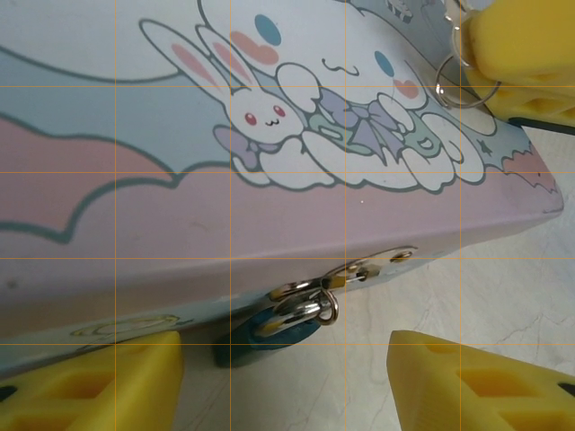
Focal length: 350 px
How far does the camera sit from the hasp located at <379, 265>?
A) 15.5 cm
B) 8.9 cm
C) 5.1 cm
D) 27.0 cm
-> B) 8.9 cm
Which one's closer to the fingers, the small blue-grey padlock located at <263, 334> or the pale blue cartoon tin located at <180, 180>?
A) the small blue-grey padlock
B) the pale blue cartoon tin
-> A) the small blue-grey padlock
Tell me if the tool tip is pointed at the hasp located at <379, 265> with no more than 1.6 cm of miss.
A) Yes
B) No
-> B) No
